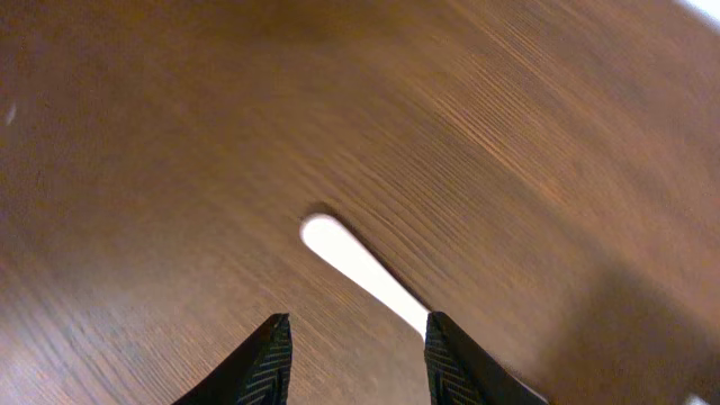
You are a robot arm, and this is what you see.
**How far to the left or right of where the gripper is pointing is the white plastic utensil near x=326, y=236? [mm]**
Left by 20 millimeters

**How far must the jaws travel forward to reach the level of the white plastic utensil near x=326, y=236? [mm]**
121 millimeters

